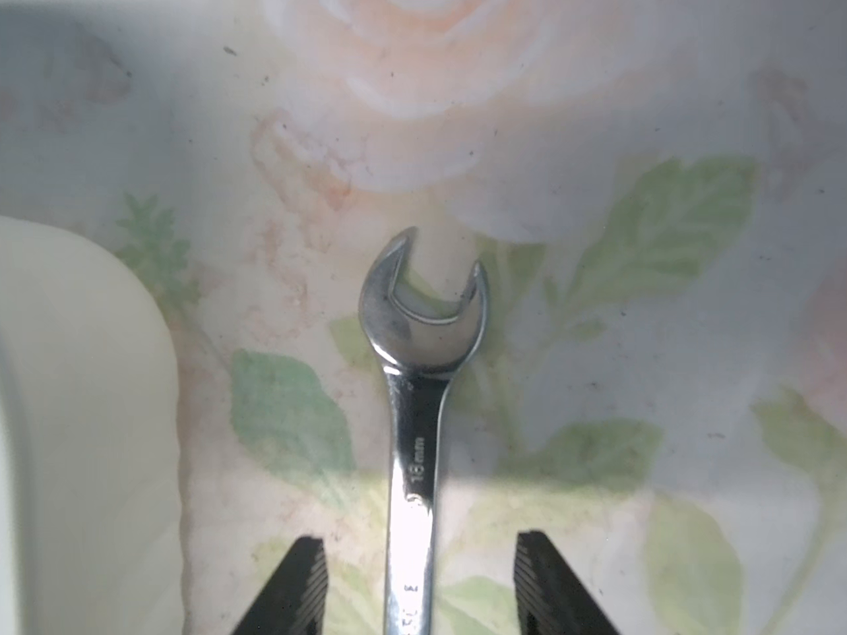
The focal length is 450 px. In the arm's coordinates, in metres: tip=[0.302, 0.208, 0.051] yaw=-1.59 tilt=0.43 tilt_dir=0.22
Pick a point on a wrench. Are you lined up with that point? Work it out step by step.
Wrench: at (422, 345)
Going straight down, the gripper lands at: (420, 477)
Gap right in the image ≈ 0.000 m
Gap up in the image ≈ 0.036 m
Image right, in the arm's axes = (cos(yaw), sin(yaw)) = (cos(-1.59), sin(-1.59)) = (-0.019, -1.000)
Image up, in the arm's axes = (-sin(yaw), cos(yaw)) = (1.000, -0.019)
Move = gap right * image right + gap up * image up = 0.000 * (-0.019, -1.000) + 0.036 * (1.000, -0.019) = (0.036, -0.001) m
New position = tip + move = (0.302, 0.208) + (0.036, -0.001) = (0.338, 0.207) m
Distance to move = sqrt(0.036^2 + (-0.001)^2) = 0.036 m
Lined up (within 0.02 m)? 0.036 >= 0.02, so no
